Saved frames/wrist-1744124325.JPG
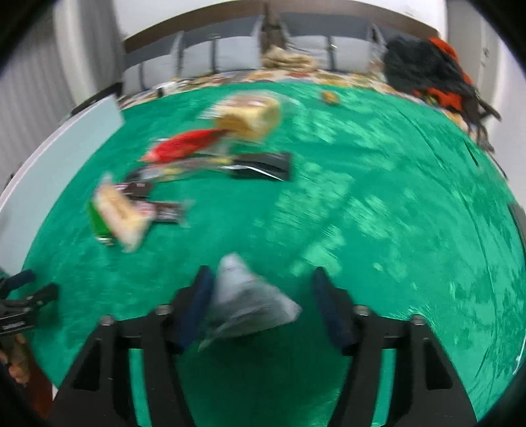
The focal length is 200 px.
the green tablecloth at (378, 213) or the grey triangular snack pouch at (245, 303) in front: the grey triangular snack pouch
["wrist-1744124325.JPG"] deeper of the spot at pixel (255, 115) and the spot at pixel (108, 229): the spot at pixel (255, 115)
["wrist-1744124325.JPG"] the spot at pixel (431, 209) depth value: 0.16 m
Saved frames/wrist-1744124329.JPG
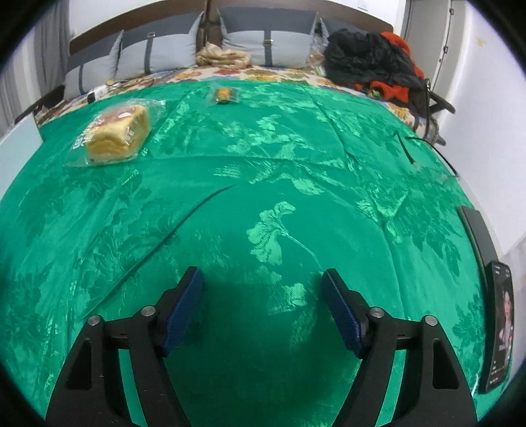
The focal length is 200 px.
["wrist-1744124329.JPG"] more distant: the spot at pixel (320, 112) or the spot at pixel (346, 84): the spot at pixel (346, 84)
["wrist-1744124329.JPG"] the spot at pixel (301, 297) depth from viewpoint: 0.12 m
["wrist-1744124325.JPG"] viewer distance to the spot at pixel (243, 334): 0.11 m
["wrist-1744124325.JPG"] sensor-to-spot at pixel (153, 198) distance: 0.21 m
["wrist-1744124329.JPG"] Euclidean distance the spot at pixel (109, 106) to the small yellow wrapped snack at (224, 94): 0.31 m
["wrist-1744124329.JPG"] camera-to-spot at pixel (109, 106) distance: 0.33 m
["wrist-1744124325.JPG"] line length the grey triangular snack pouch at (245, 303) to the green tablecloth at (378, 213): 0.14 m
